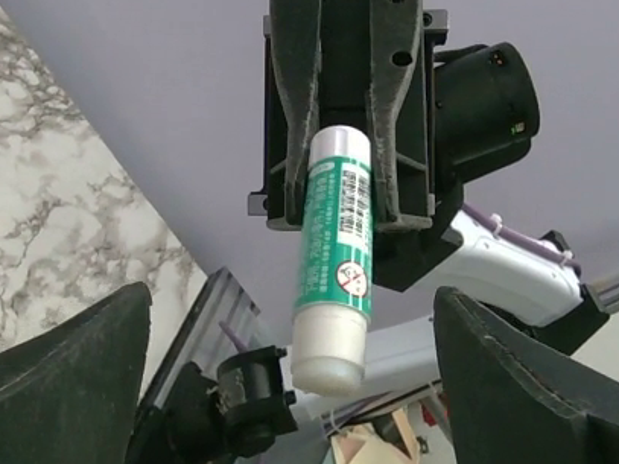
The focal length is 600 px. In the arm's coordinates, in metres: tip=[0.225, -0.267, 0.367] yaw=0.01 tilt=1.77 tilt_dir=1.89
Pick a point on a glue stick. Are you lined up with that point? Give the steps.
Glue stick: pixel (332, 315)
Spot straight below the gripper: (291, 298)
Offset right in the picture ≈ 0.007 m
Offset up in the picture ≈ -0.006 m
Picture right, in the arm's axes = (cos(yaw), sin(yaw)) = (cos(0.01), sin(0.01)) = (1.000, 0.010)
Picture up, in the arm's axes = (-sin(yaw), cos(yaw)) = (-0.010, 1.000)
Move = offset right × picture right + offset up × picture up = 0.007 × (1.000, 0.010) + (-0.006) × (-0.010, 1.000) = (0.007, -0.006) m
Target = tip + move = (0.225, -0.267) + (0.007, -0.006) = (0.232, -0.273) m
Distance to move = √(0.007² + (-0.006)²) = 0.009 m
Lined up (within 0.02 m)? 0.009 < 0.02, so yes
